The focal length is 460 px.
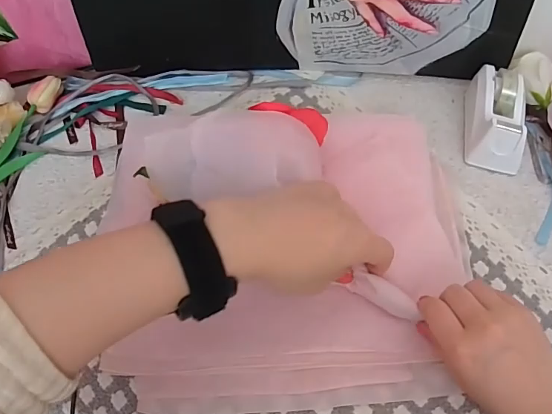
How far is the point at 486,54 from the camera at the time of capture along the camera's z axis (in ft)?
1.448

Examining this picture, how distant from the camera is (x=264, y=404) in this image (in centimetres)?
30.7

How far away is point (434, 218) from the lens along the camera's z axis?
36.6 cm

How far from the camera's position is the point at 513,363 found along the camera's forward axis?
0.244 metres

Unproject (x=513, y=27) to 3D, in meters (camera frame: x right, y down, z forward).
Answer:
(0.233, -0.200, 0.406)

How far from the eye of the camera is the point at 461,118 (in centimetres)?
45.4

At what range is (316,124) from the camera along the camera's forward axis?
1.264 feet

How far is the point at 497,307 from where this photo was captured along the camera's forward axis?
0.883ft

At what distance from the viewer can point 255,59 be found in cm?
50.0

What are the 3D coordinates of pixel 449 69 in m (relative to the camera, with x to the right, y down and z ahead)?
(0.183, -0.158, 0.466)

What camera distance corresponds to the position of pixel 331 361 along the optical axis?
1.041 ft

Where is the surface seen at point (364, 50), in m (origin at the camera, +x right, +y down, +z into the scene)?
(0.087, -0.168, 0.461)
